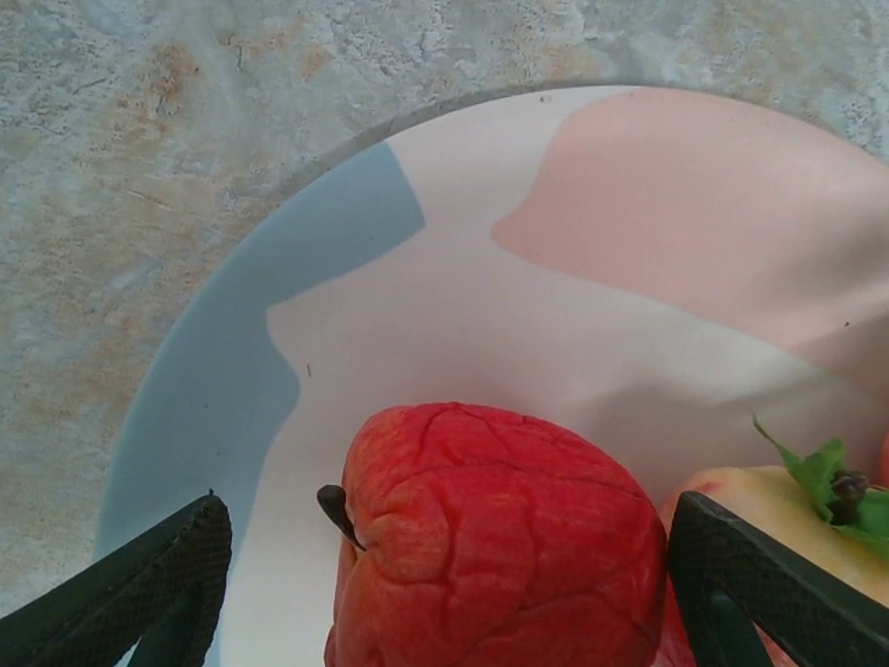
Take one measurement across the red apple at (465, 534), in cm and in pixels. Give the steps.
True span ≈ 5.2 cm
Endpoints: (357, 534), (664, 534)
Apparent span = 664 - 357 = 307 px
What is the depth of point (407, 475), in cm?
8.8
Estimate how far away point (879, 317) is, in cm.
13.4
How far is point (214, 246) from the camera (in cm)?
13.4
